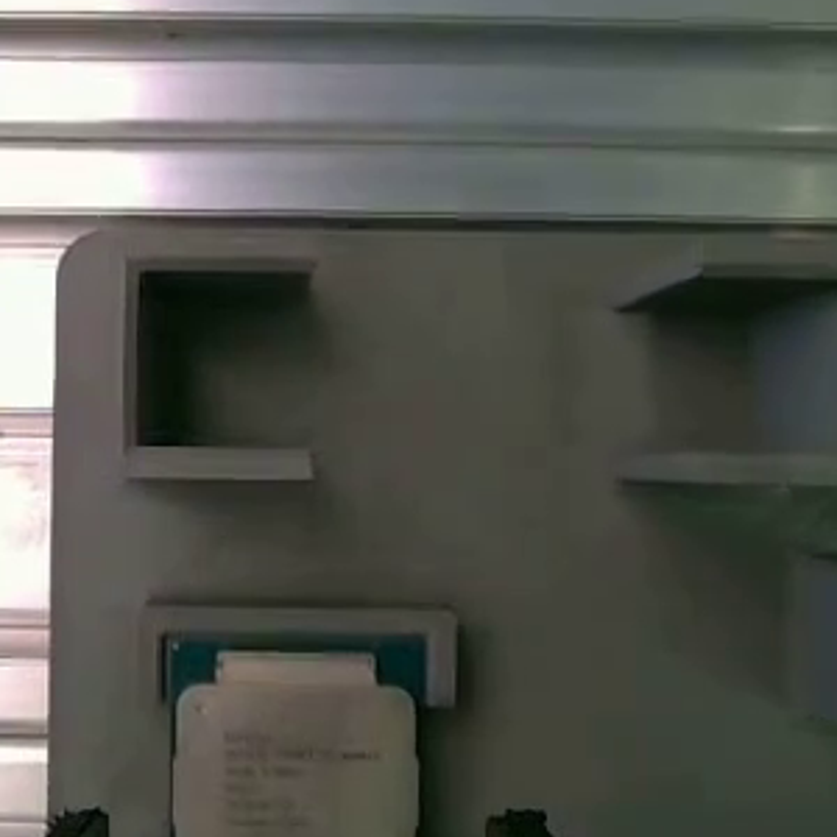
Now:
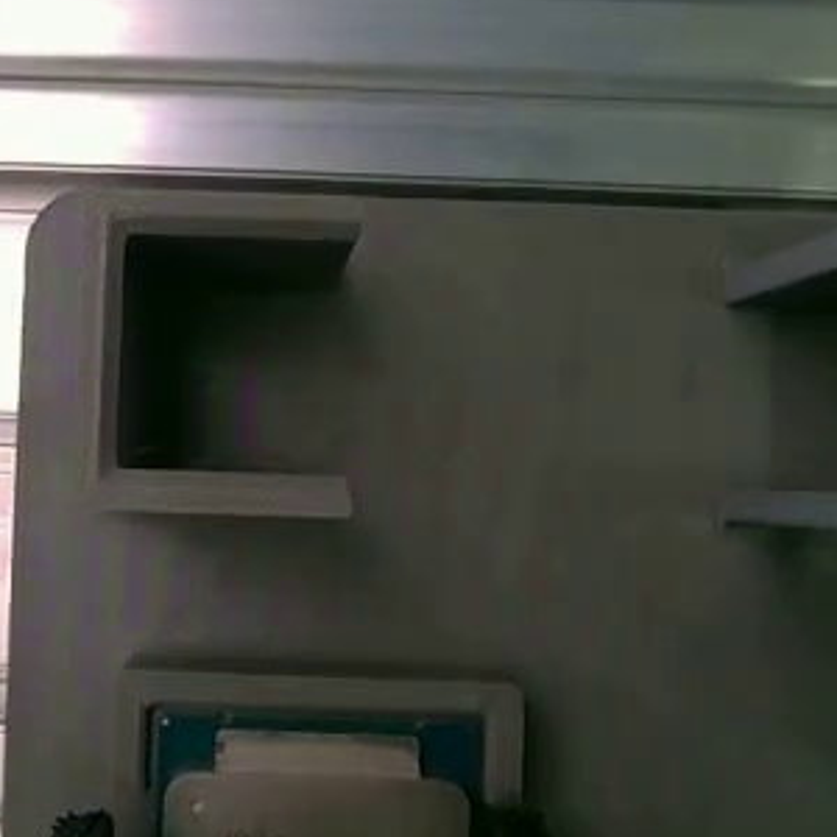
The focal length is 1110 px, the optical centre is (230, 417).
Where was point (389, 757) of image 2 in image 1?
[352, 669]
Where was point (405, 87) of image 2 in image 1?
[357, 140]
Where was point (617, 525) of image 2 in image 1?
[532, 487]
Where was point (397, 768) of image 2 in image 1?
[358, 678]
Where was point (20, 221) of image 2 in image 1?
[51, 256]
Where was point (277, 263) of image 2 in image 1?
[255, 287]
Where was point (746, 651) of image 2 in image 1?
[637, 584]
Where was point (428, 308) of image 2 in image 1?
[378, 317]
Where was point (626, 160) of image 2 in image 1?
[536, 194]
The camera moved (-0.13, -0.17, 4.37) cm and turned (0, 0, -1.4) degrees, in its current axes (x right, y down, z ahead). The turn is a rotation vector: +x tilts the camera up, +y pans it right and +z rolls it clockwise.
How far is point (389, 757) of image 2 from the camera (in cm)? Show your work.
Same point in image 1: (352, 669)
Lens distortion: small
Without the rotation = (352, 669) rotated by (0, 0, 1.4) degrees = (346, 672)
Disparity in y = 672 - 757 = -85 px
Pixels from centre = 672 - 417 = 255 px
Depth = (focal length * move down - pixels from centre * move ahead) / disparity = (1110 * (-0.17) - 255 * 4.37) / (-85) = (-188.7 - 1114.35) / (-85) = -1303.05 / (-85) = 15.3 cm
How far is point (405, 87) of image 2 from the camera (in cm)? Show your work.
Same point in image 1: (357, 140)
Lens distortion: small
Without the rotation = (357, 140) rotated by (0, 0, 1.4) degrees = (364, 143)
Disparity in y = 143 - 87 = 56 px
Pixels from centre = 143 - 417 = -274 px
Depth = (focal length * move down - pixels from centre * move ahead) / disparity = (1110 * (-0.17) - (-274) * 4.37) / 56 = (-188.7 - (-1197.38)) / 56 = 1008.68 / 56 = 18.0 cm
